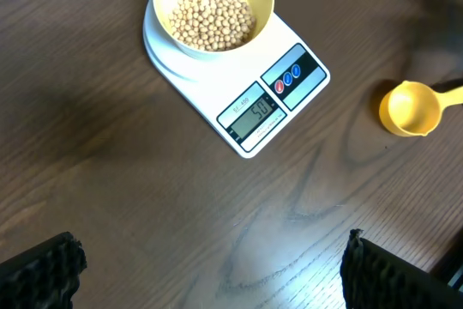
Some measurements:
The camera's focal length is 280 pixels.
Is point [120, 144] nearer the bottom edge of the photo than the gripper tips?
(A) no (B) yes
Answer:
(A) no
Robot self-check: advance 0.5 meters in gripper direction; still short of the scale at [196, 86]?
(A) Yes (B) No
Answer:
(B) No
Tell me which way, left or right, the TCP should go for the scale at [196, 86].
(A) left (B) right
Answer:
(A) left
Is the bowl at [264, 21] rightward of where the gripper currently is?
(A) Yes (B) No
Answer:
(A) Yes
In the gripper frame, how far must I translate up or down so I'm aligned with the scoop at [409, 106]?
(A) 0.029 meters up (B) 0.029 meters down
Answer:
(B) 0.029 meters down
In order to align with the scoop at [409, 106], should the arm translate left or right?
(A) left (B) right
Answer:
(B) right
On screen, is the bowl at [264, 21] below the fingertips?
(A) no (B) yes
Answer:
(A) no
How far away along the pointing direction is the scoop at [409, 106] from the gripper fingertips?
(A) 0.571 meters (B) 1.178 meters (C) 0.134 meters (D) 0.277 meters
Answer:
(D) 0.277 meters
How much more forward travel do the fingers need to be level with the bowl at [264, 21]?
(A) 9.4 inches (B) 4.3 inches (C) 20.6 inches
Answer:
(A) 9.4 inches
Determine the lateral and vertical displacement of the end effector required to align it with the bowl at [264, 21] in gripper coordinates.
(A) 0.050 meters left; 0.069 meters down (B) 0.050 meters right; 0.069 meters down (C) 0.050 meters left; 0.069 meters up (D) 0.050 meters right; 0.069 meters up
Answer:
(D) 0.050 meters right; 0.069 meters up
